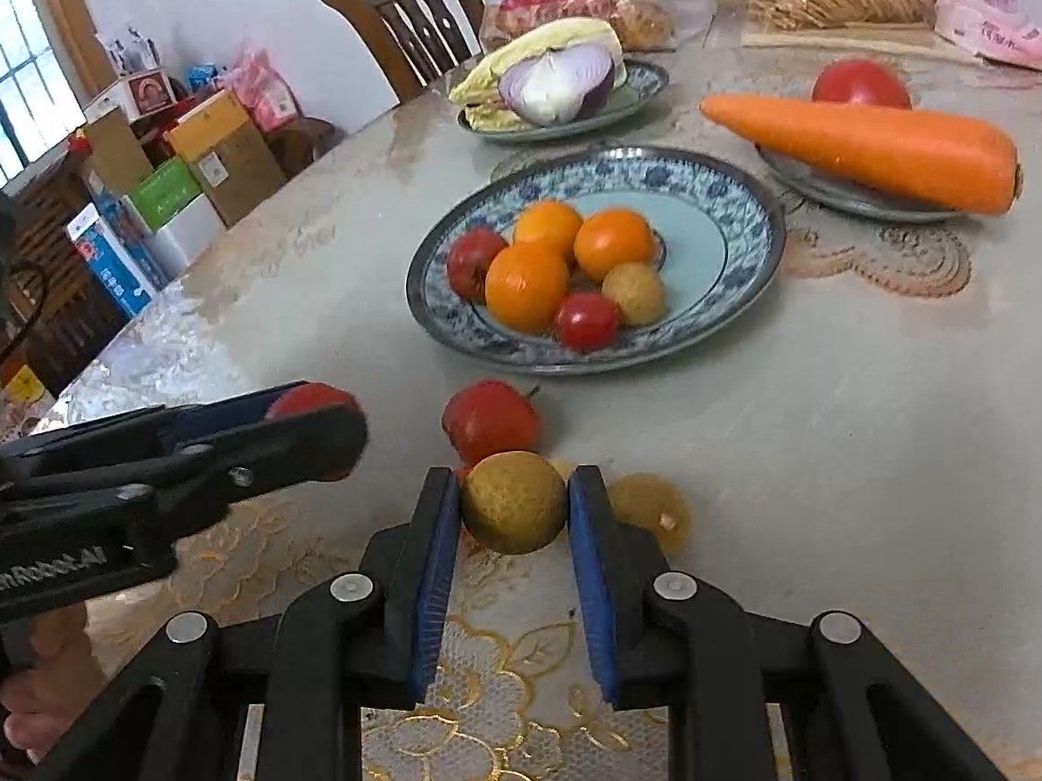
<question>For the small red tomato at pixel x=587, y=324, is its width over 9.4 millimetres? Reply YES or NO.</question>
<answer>YES.</answer>
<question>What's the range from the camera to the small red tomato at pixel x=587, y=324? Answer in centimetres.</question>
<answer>Roughly 19.6 centimetres.</answer>
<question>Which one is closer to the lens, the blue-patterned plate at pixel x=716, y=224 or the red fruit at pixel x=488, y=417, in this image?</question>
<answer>The red fruit.</answer>
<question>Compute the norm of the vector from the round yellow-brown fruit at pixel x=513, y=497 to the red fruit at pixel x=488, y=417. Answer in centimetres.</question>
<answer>Roughly 6.2 centimetres.</answer>
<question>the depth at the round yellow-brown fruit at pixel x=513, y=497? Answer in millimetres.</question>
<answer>Roughly 111 millimetres.</answer>
